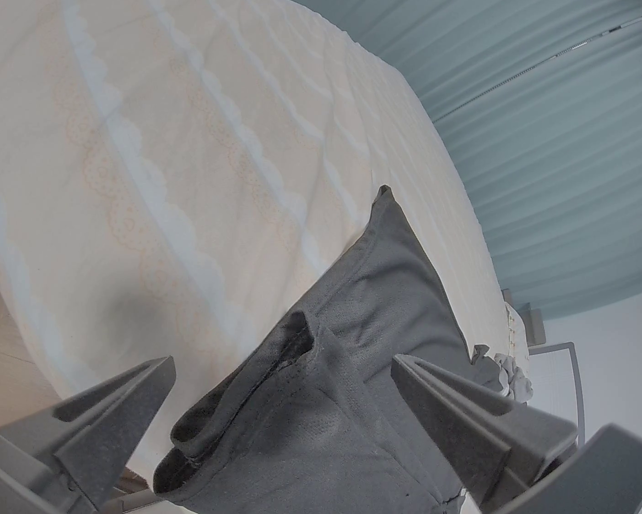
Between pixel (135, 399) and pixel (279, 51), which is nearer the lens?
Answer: Pixel (135, 399).
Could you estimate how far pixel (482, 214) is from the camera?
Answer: Around 142.2 centimetres.
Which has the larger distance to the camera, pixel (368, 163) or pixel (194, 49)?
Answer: Pixel (368, 163).
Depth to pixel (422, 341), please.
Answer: Around 24.4 centimetres.
